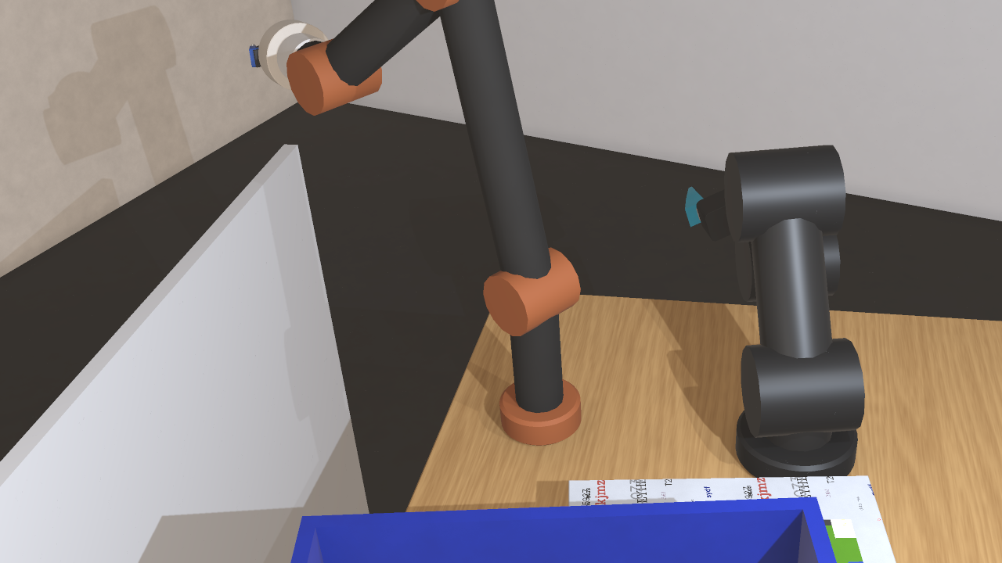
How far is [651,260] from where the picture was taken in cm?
303.5

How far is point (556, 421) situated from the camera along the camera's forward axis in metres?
1.23

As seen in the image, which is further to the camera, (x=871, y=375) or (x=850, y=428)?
(x=871, y=375)

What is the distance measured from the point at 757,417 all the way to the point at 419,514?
42.9 cm

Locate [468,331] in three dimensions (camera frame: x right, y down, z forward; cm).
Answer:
(-8.3, 13.0, 281.2)

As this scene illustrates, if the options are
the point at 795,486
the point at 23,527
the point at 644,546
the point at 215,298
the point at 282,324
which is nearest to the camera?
the point at 644,546

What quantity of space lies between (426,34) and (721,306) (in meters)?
2.56

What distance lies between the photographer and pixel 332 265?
3.15m

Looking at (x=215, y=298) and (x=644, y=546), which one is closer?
(x=644, y=546)

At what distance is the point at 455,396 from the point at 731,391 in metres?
0.33

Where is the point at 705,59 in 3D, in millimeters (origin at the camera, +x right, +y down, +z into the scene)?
(615, -669, 3290)

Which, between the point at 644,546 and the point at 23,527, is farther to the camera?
the point at 23,527

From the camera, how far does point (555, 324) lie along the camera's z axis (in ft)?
3.90

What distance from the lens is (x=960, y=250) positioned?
2958mm

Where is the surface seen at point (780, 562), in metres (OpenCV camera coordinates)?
(0.219, 0.221, 0.860)

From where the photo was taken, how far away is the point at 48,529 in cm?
100.8

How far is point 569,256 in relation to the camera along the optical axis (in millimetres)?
3089

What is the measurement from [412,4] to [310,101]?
18.6 centimetres

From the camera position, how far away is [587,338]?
1412mm

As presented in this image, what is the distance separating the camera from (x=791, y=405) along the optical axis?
110.8 centimetres

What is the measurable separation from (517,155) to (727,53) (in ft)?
7.57

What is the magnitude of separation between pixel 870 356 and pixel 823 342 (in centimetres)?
24.4

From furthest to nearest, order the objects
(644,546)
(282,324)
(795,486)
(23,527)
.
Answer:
(282,324)
(795,486)
(23,527)
(644,546)
